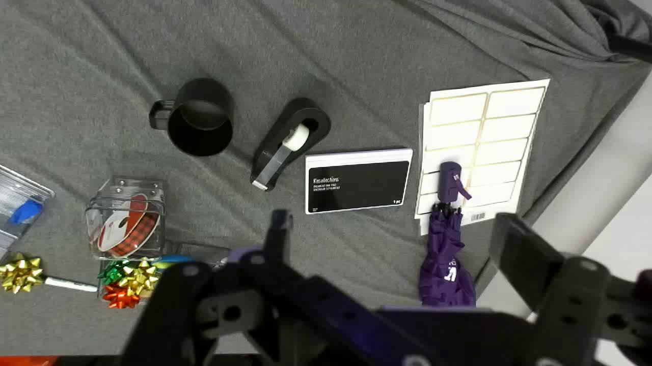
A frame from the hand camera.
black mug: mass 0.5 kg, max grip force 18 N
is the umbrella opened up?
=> No, it's folded.
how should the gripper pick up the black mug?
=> Grasp it gently by the handle or rim and keep it steady as you lift.
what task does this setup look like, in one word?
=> Sorting
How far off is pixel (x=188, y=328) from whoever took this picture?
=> 86mm
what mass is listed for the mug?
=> 0.5 kg
